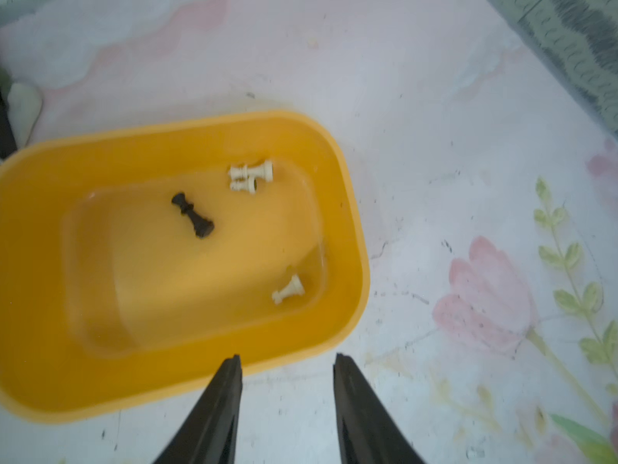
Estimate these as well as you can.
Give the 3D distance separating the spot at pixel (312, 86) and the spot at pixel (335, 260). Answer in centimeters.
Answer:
Approximately 17.1 centimeters.
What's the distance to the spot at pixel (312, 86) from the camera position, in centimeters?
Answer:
26.8 centimeters from the camera.
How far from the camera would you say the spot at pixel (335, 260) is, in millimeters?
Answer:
The depth is 228 millimeters.
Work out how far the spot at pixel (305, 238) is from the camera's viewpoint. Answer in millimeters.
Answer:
244 millimeters from the camera.
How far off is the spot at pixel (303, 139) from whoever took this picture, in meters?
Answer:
The depth is 0.208 meters.
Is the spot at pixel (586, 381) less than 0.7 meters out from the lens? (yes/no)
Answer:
Yes
